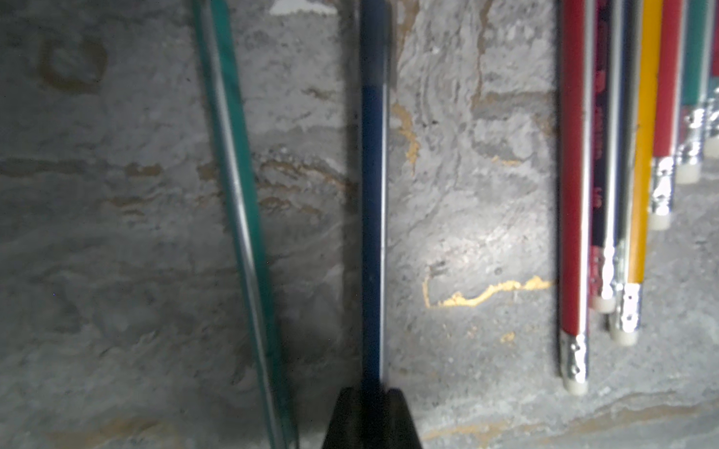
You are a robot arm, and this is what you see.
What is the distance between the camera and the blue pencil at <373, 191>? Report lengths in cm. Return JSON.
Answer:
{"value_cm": 8.0}
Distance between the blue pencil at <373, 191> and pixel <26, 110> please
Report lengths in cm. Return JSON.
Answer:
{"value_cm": 8.0}
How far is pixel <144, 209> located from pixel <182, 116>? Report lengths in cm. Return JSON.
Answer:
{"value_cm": 2.4}
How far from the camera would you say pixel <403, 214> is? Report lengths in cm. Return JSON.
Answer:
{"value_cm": 8.7}
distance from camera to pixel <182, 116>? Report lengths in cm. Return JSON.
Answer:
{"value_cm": 8.0}
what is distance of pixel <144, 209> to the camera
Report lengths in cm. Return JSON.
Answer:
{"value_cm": 8.4}
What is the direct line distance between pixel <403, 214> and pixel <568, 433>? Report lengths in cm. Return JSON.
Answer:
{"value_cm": 9.3}
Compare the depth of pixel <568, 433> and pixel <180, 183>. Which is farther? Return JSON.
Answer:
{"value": "pixel <568, 433>"}
